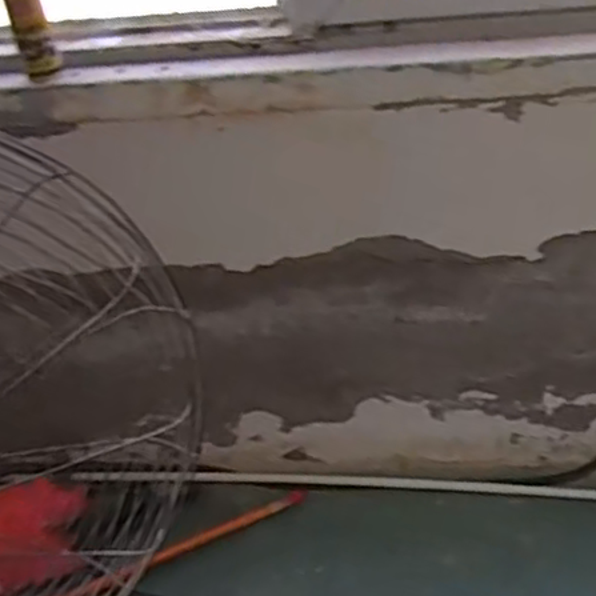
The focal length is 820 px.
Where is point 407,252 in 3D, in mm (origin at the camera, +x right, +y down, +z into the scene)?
(208, -86, 1562)

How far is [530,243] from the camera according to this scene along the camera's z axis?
59.31 inches

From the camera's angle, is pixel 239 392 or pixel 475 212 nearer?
pixel 475 212

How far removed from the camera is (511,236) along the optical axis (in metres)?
1.498

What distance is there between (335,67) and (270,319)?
563 mm

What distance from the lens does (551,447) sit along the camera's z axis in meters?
1.817

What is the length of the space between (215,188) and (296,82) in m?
0.249

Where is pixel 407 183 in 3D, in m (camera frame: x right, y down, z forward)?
(0.195, -0.204, 1.468)

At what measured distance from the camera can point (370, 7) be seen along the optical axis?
1.417 metres

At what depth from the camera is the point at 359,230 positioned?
5.094ft

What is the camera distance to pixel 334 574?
1.742 meters

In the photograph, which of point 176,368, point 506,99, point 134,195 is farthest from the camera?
point 176,368

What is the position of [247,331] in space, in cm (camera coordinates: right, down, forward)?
(-10.5, 7.0, 172.3)

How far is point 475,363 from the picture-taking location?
5.677ft

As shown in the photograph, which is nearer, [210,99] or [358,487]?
[210,99]

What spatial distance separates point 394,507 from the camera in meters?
1.845

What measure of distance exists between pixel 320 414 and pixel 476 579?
49.3 cm

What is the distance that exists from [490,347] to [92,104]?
0.899 m

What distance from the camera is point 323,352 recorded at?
1.775 m

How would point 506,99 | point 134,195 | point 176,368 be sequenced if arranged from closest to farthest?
point 506,99
point 134,195
point 176,368

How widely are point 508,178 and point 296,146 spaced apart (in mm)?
376

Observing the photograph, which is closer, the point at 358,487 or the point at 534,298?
the point at 534,298

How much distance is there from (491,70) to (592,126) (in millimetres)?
207
